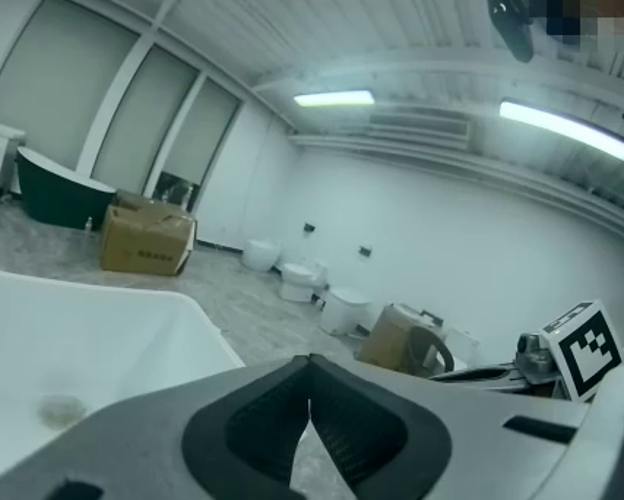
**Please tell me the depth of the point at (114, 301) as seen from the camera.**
0.63 metres

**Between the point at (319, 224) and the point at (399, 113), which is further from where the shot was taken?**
the point at (319, 224)

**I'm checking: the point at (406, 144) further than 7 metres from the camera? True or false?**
false

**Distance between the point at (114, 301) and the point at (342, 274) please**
3.09 metres

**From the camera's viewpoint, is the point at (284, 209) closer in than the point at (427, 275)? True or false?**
false

